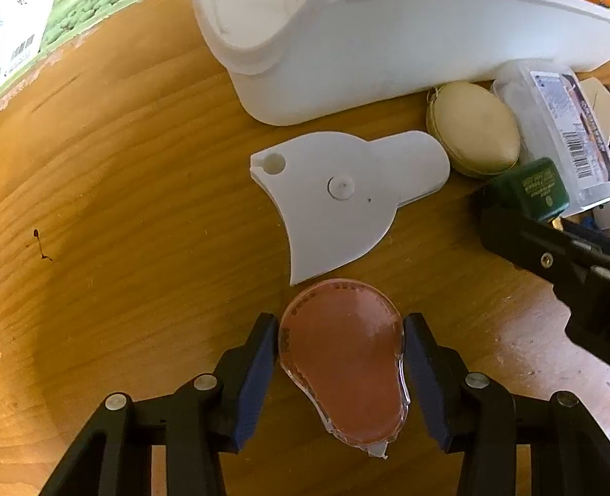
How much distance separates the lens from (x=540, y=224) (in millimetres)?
88

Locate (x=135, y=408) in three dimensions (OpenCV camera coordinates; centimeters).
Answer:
(-4.9, 4.5, 7.1)

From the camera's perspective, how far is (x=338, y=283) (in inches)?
4.50

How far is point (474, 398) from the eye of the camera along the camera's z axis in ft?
0.213

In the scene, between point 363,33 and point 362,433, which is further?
point 362,433

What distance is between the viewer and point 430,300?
5.23 inches

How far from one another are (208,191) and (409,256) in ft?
0.311

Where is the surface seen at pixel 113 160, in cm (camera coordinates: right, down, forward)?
(-10.1, -4.4, 13.7)

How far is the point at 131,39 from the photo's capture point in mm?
146

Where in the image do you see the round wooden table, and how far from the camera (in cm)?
(106, 205), 13.5 cm

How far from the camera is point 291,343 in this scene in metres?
0.111

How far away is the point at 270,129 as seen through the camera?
14.0 cm

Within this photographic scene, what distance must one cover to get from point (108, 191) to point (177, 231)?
0.047 metres

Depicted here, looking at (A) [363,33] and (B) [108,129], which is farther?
(B) [108,129]

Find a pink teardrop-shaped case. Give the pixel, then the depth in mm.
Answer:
(345, 359), 109 mm

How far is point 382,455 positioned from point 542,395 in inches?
4.16

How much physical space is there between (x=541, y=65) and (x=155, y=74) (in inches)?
8.57

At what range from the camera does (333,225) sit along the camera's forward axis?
11.7 centimetres

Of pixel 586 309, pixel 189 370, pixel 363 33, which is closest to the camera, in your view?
pixel 586 309
